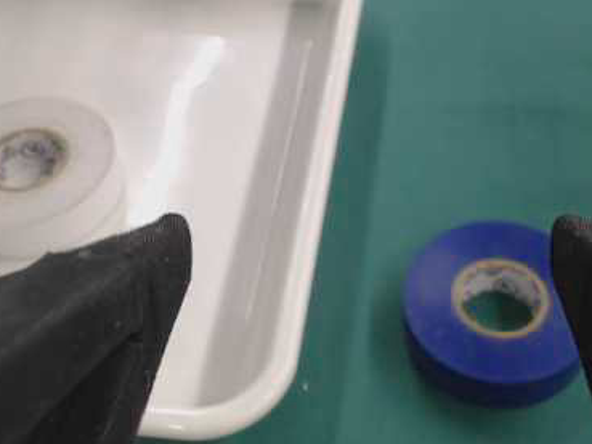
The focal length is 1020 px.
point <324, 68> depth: 0.456 meters
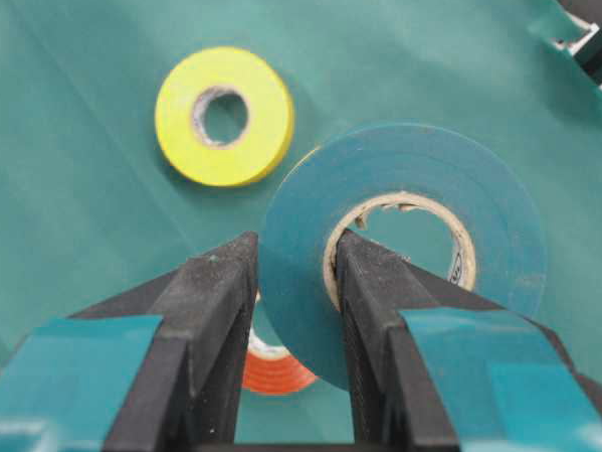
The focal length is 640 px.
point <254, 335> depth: 0.358 meters
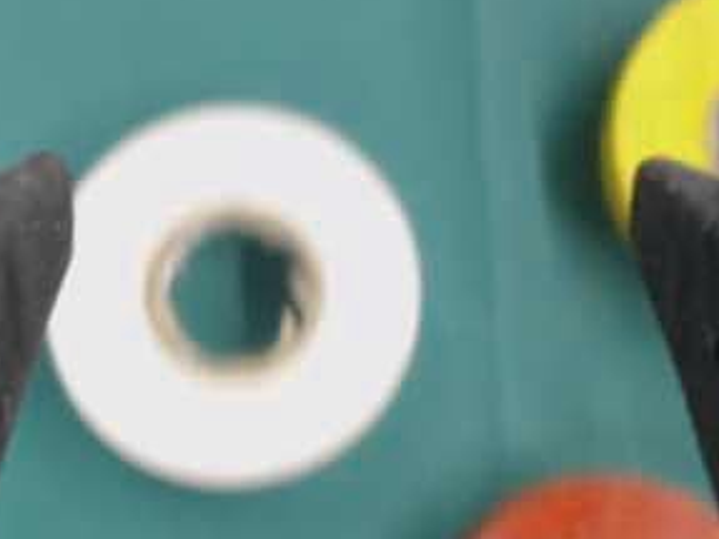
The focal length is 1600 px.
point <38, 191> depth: 0.152 meters
